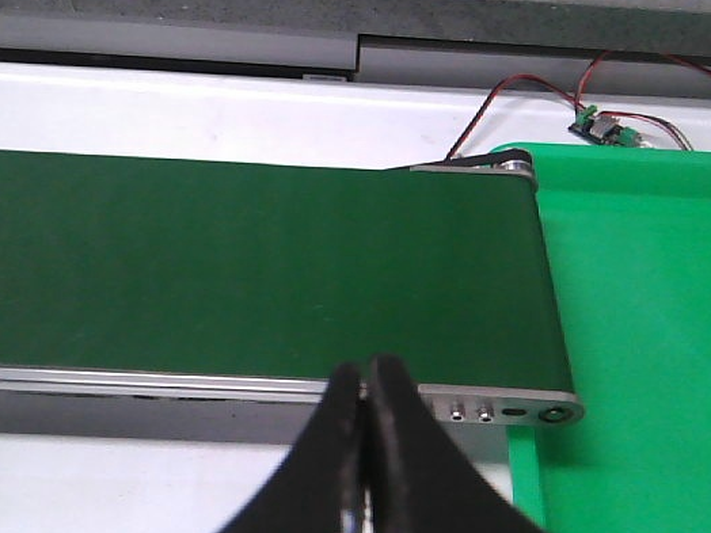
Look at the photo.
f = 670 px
Query: I want to know how far the spot at <516, 412> is from the camera.
A) 0.152 m B) 0.322 m
Result: B)
Query: Camera distance of the spot at <643, 497>?
A) 0.210 m B) 0.353 m
Result: B)
Query: What is the distance between the camera and the spot at <257, 19>?
A) 0.516 m B) 0.267 m
Result: A)
